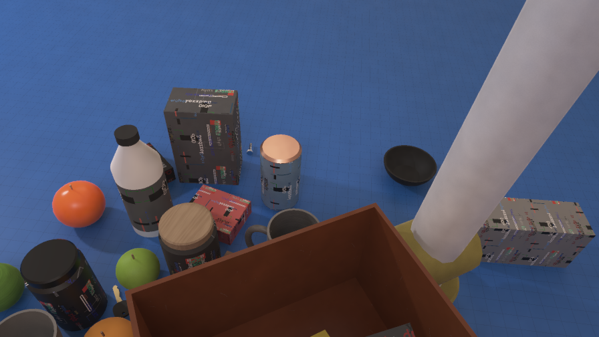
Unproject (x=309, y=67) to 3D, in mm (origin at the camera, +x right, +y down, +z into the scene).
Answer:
(24, -252, 1048)

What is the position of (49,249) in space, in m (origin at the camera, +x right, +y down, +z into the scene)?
(-0.300, 0.097, 0.505)

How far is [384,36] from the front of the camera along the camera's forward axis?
3.865ft

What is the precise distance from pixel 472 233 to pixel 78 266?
46.5 centimetres

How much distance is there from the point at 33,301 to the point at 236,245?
29.0cm

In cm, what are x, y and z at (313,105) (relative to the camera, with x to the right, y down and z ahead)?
(3.1, -13.9, 93.7)

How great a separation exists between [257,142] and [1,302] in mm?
482

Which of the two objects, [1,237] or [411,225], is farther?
[1,237]

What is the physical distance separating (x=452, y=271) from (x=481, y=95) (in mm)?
258

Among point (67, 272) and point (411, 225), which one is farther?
point (411, 225)

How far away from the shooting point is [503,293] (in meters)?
0.63

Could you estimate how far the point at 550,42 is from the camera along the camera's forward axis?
0.30 meters

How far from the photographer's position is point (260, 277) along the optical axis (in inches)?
20.22

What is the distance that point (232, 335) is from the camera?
56.6 centimetres

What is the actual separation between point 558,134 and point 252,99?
26.36 inches

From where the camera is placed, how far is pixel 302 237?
1.615 ft

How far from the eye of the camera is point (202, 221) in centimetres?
56.1

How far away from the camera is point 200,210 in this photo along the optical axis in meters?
0.57

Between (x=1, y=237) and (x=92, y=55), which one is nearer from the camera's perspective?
(x=1, y=237)

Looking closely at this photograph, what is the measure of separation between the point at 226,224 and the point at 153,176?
0.449 feet

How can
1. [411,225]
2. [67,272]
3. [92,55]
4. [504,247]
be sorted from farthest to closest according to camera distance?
[92,55] → [504,247] → [411,225] → [67,272]

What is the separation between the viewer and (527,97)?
13.02 inches

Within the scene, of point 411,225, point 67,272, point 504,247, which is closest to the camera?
point 67,272
